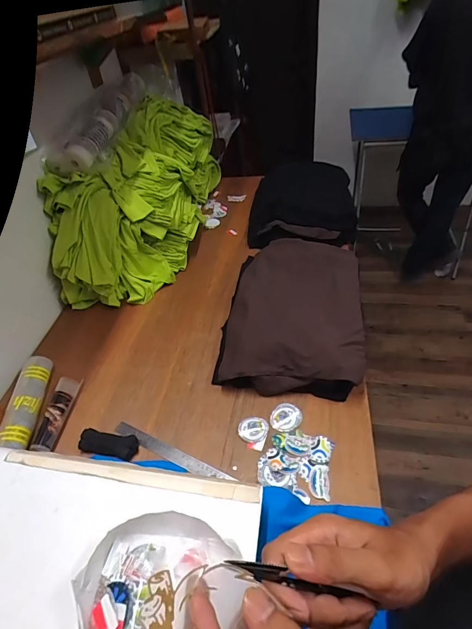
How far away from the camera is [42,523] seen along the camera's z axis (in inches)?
20.80

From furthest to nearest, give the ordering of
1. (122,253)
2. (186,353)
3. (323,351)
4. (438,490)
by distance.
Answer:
(438,490)
(122,253)
(186,353)
(323,351)

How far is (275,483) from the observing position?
2.286 ft

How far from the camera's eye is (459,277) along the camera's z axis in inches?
86.03

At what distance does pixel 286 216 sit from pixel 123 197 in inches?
21.07

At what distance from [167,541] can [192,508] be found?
0.053 metres

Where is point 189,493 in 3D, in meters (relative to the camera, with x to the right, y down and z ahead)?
(-0.070, 0.271, 0.541)

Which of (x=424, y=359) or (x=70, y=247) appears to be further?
(x=424, y=359)

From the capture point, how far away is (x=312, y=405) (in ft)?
2.699

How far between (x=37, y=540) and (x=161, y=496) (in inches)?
7.16

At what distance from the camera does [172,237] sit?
3.872ft

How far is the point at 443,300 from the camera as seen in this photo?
6.807 feet

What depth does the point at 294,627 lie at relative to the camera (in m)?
0.197

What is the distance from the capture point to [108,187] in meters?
1.029

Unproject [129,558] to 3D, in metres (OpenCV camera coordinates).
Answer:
(-0.142, 0.326, 0.479)

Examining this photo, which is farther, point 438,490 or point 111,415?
point 438,490

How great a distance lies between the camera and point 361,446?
0.735 metres

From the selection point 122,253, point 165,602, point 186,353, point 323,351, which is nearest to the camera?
point 165,602

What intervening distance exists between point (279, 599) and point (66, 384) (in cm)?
78.8

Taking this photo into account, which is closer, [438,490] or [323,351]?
[323,351]

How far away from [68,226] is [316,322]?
75.8 centimetres

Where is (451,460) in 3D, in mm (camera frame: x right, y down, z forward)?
(863, 588, 1438)

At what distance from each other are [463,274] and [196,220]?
1779 millimetres
